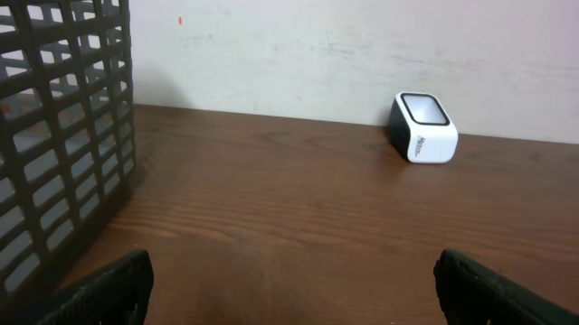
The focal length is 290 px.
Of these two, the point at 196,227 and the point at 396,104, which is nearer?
the point at 196,227

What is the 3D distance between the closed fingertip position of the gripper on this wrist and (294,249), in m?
0.231

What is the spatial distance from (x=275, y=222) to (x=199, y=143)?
22.2cm

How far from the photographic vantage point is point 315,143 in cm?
53.1

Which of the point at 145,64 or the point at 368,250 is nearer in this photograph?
the point at 368,250

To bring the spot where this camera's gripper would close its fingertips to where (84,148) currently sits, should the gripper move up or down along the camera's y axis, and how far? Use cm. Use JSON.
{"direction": "up", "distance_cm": 4.6}

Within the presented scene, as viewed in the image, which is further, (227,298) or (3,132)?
(227,298)

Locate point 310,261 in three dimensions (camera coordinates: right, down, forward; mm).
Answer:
(20, 103, 308)

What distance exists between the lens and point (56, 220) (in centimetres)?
22.5

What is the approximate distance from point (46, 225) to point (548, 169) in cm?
73.9

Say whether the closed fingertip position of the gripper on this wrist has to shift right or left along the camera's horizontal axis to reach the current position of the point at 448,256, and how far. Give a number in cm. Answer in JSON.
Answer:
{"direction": "right", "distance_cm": 4.8}

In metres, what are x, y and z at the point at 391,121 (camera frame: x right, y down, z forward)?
(0.190, -0.080, 0.560)

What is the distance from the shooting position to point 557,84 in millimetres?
581

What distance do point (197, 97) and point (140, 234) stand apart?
34.6 cm

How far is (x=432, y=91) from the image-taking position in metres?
0.587

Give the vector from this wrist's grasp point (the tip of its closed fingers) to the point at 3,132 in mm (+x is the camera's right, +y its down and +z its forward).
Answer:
(-164, -51, 71)

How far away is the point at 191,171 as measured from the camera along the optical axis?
16.51 inches

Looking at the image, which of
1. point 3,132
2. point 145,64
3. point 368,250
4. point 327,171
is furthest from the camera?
point 145,64

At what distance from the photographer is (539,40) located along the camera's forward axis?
21.18 inches

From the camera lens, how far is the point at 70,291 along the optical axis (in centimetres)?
6.8

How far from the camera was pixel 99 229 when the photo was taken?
0.306 m

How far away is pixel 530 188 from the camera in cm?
47.6

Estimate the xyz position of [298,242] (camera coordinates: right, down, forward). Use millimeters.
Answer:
(8, 89, 328)

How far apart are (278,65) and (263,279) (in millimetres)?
402

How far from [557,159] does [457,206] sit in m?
0.348

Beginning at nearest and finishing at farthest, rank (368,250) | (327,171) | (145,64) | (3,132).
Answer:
(3,132) → (368,250) → (327,171) → (145,64)

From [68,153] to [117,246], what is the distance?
0.354 feet
